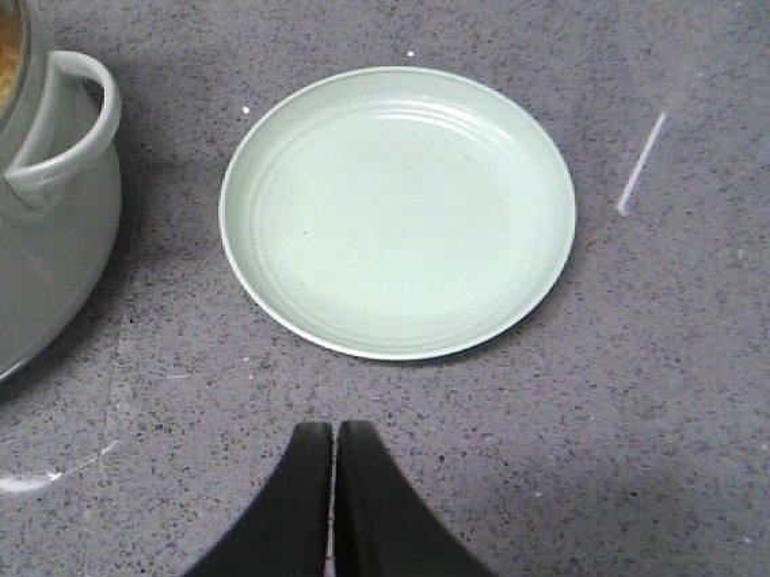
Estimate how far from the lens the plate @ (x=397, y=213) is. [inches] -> about 15.6 inches
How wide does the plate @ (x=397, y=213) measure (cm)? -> about 19.4 centimetres
